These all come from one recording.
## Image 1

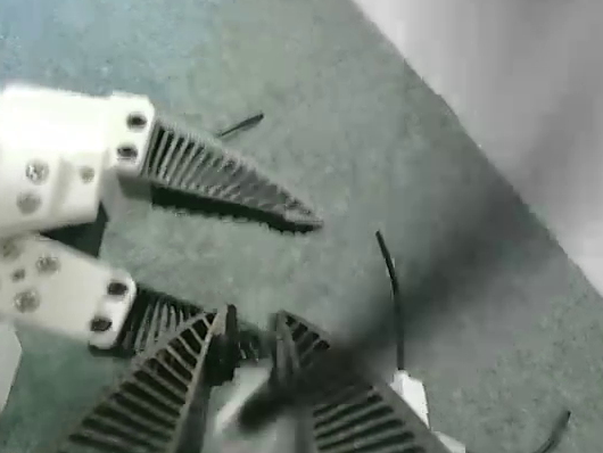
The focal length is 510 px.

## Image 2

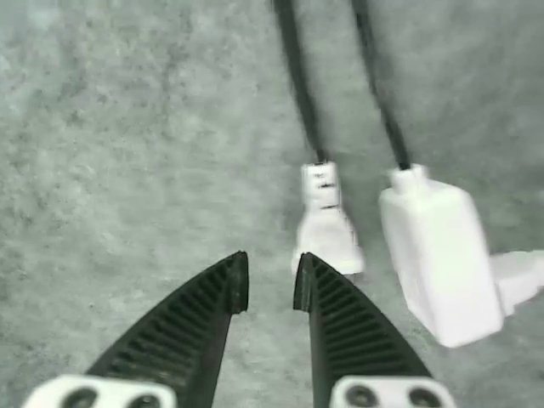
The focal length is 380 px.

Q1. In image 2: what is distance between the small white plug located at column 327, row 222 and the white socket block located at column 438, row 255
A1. Around 0.039 metres, point to point.

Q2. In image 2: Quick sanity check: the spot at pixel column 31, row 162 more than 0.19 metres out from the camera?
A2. No.

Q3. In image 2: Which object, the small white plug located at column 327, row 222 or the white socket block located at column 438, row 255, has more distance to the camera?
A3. Farther: the small white plug

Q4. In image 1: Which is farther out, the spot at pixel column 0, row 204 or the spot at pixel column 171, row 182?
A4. The more distant is the spot at pixel column 171, row 182.

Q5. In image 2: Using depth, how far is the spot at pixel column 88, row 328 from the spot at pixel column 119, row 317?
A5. I'd say 0.014 metres.

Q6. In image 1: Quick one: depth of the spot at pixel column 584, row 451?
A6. Looks like 0.420 metres.

